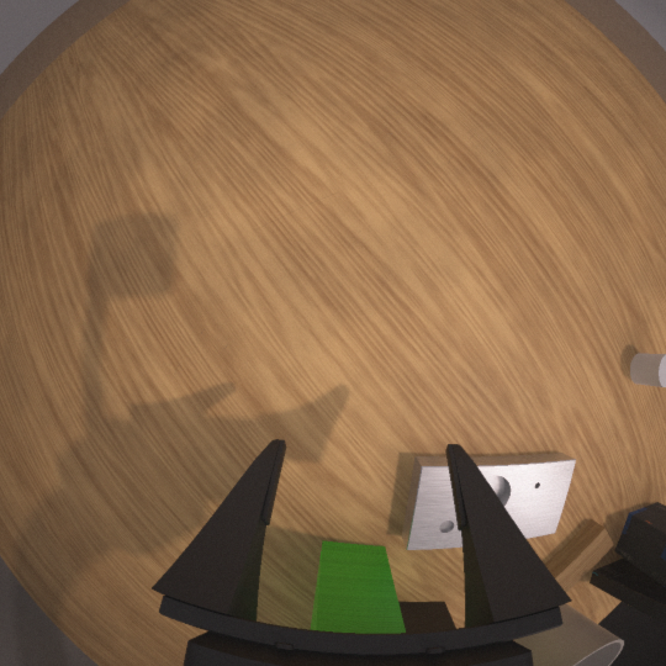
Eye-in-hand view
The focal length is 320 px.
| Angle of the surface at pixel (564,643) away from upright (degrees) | 9 |
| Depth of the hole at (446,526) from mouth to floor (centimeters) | 0.3 |
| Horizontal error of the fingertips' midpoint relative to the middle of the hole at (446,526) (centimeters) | 8.3 |
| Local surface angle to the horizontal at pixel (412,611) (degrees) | 90 |
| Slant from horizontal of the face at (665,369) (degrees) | 2 |
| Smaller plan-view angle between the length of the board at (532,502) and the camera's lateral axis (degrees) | 6 |
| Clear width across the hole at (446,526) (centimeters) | 0.9 |
